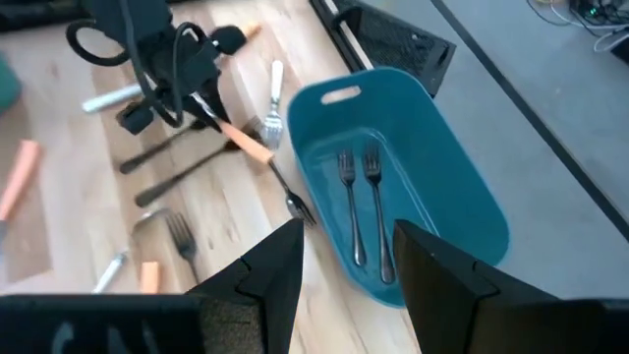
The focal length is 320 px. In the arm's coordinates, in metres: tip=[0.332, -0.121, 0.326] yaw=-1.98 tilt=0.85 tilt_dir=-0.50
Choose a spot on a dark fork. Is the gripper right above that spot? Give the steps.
Dark fork: at (180, 230)
Where the gripper would land: (300, 316)
Gap right in the image ≈ -0.163 m
Gap up in the image ≈ 0.102 m
Image right, in the arm's axes = (cos(yaw), sin(yaw)) = (cos(-1.98), sin(-1.98)) = (-0.398, -0.917)
Image up, in the arm's axes = (-sin(yaw), cos(yaw)) = (0.917, -0.398)
Move = gap right × image right + gap up × image up = -0.163 × (-0.398, -0.917) + 0.102 × (0.917, -0.398) = (0.158, 0.109) m
Goal = tip + move = (0.332, -0.121) + (0.158, 0.109) = (0.490, -0.012) m
Distance to move = √(0.158² + 0.109²) = 0.192 m
Lined up (within 0.02 m)? 0.192 ≥ 0.02, so no
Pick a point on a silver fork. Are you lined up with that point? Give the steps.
Silver fork: at (273, 126)
Where the gripper would land: (300, 316)
Gap right in the image ≈ -0.051 m
Gap up in the image ≈ 0.271 m
Image right, in the arm's axes = (cos(yaw), sin(yaw)) = (cos(-1.98), sin(-1.98)) = (-0.398, -0.917)
Image up, in the arm's axes = (-sin(yaw), cos(yaw)) = (0.917, -0.398)
Move = gap right × image right + gap up × image up = -0.051 × (-0.398, -0.917) + 0.271 × (0.917, -0.398) = (0.269, -0.061) m
Goal = tip + move = (0.332, -0.121) + (0.269, -0.061) = (0.601, -0.182) m
Distance to move = √(0.269² + (-0.061)²) = 0.276 m
Lined up (within 0.02 m)? 0.276 ≥ 0.02, so no
